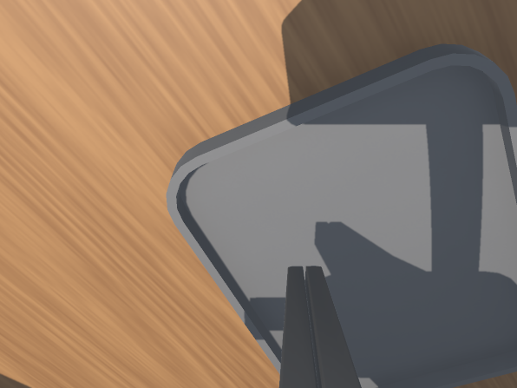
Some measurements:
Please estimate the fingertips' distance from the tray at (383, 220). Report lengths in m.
0.049 metres.
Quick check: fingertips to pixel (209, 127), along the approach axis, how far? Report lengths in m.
0.041 metres or so.
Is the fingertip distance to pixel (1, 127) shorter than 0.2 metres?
yes
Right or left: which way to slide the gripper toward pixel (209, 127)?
That's left.
